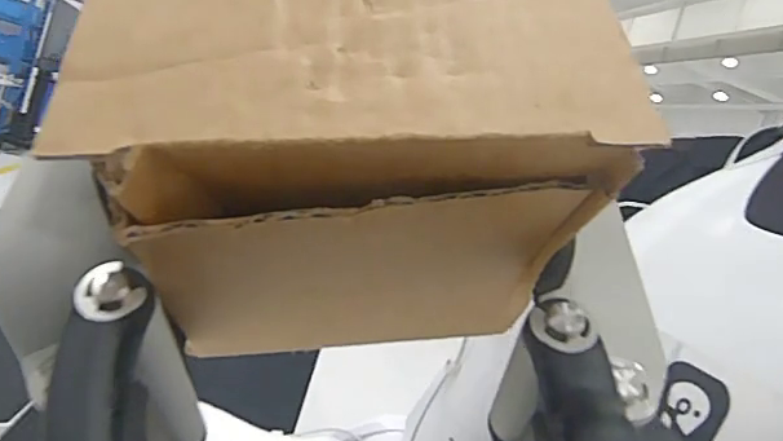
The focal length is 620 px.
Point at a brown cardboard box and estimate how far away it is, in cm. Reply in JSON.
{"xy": [348, 82], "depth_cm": 8.8}
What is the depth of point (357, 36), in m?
0.093
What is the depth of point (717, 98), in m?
8.110
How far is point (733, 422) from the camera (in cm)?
19.4
